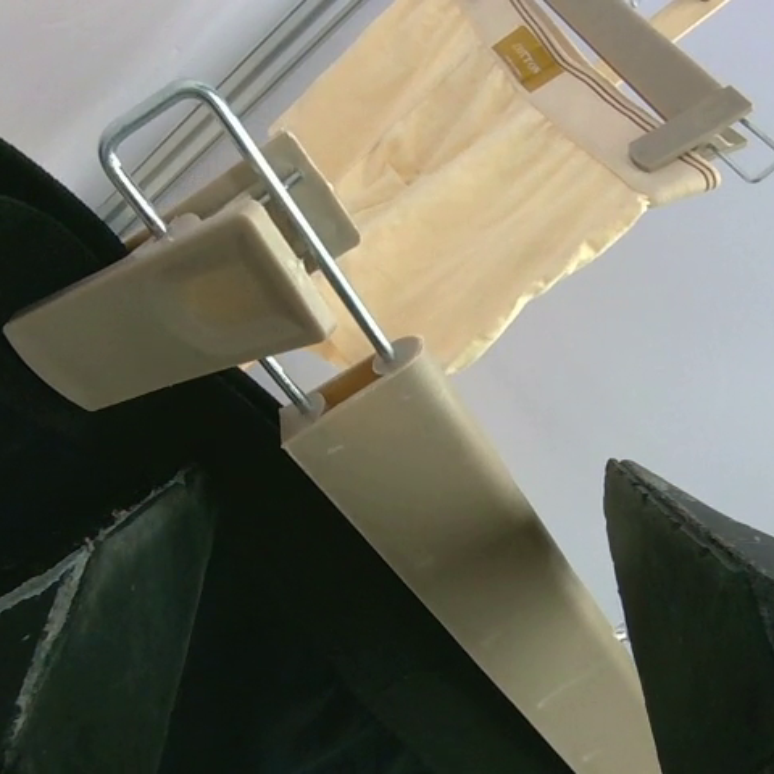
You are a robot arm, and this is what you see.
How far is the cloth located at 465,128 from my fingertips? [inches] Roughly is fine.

I'd put it at 13 inches.

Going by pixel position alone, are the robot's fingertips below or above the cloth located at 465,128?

The robot's fingertips appear below the cloth located at 465,128 in the frame.

